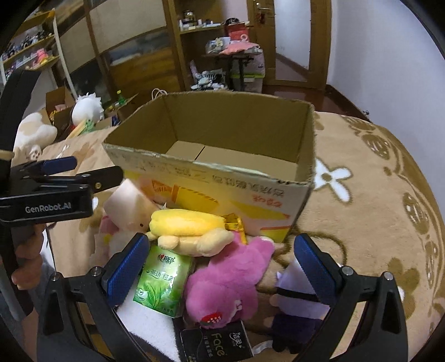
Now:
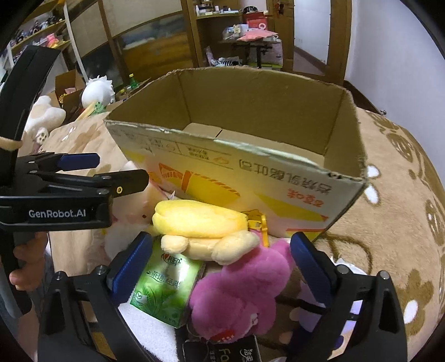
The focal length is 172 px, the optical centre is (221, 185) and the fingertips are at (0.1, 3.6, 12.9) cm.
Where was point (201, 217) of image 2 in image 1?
[187, 220]
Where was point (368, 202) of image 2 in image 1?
[339, 200]
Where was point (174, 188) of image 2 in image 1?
[165, 200]
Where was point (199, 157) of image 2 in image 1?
[183, 175]
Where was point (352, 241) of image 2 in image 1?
[324, 236]
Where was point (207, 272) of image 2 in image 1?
[197, 269]
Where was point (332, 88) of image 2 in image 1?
[298, 104]
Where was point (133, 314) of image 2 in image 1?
[134, 311]
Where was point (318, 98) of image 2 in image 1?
[286, 114]
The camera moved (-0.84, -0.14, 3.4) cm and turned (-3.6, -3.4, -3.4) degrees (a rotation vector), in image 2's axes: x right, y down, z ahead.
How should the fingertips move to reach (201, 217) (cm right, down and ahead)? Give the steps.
Same point in image 1: (187, 220)
Lens distortion: small
Corrected for the turn = (187, 220) rotated by (3.6, 3.4, 3.4) degrees = (196, 207)
Disparity in y = 207 - 217 = -10 px
Pixels from centre = 207 - 185 = 22 px
Depth = (focal length × move down - pixels from centre × move ahead) / disparity = (172 × (-0.14) - 22 × 3.4) / (-10) = (-24.08 - 74.8) / (-10) = -98.88 / (-10) = 9.9 cm
Right of the camera = (x - centre x) × depth / focal length = (201 - 221) × 9.9 / 172 = -1.2 cm
Down from the camera = (y - centre y) × depth / focal length = (217 - 185) × 9.9 / 172 = 1.8 cm
From the fingertips = (right, down, depth) - fingertips = (-1.2, 1.8, 9.9) - (0.1, 3.6, 12.9) = (-1.3, -1.8, -3.0) cm
Is that point where the fingertips would close? no
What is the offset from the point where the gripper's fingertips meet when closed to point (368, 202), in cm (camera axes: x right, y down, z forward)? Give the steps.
Same point in image 1: (339, 200)
Lens distortion: too large to triangulate
Estimated depth ≈ 15.7 cm
Right of the camera ≈ 18.5 cm
Down from the camera ≈ 2.1 cm
From the fingertips = (right, down, depth) - fingertips = (18.5, 2.1, 15.7) - (0.1, 3.6, 12.9) = (18.4, -1.5, 2.8) cm
Is that point where the fingertips would close? no
